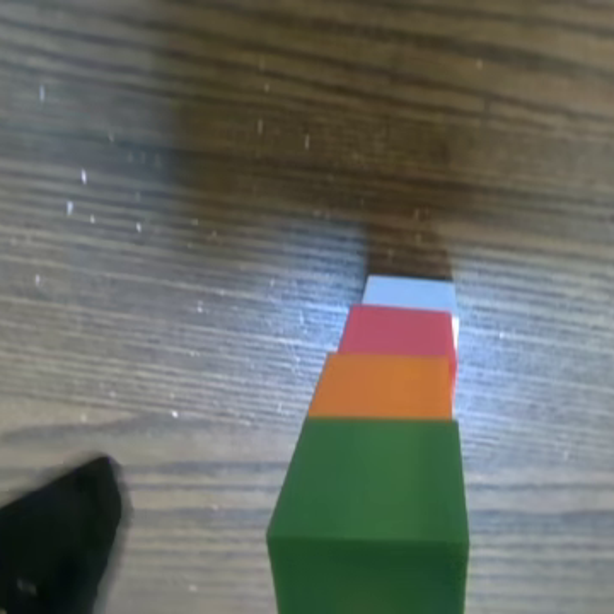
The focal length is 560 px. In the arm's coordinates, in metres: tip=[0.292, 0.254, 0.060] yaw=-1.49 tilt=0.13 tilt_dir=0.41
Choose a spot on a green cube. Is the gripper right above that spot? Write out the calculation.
Green cube: pixel (369, 536)
Going straight down, the gripper lands at: (390, 484)
Error right in the image: about -0.002 m
Error up in the image: about 0.010 m, after correcting for the viewing angle (in raw pixels, the point is below the landing spot)
Image right, in the arm's axes = (cos(yaw), sin(yaw)) = (cos(-1.49), sin(-1.49)) = (0.081, -0.997)
Image up, in the arm's axes = (-sin(yaw), cos(yaw)) = (0.997, 0.081)
Move = error right * image right + error up * image up = -0.002 * (0.081, -0.997) + 0.010 * (0.997, 0.081) = (0.010, 0.003) m
Goal = tip + move = (0.292, 0.254) + (0.010, 0.003) = (0.302, 0.257) m
Length of the move = sqrt(0.010^2 + 0.003^2) = 0.010 m
Lined up (within 0.02 m)? 0.010 < 0.02, so yes
